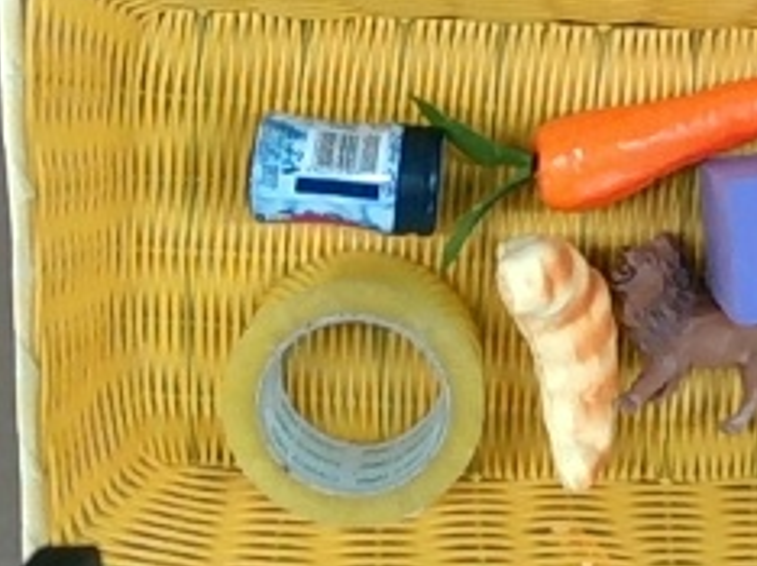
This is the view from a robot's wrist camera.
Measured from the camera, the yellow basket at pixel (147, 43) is 540 mm away.
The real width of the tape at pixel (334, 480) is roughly 108 mm.
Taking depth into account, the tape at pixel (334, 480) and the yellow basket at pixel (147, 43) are 205 mm apart.
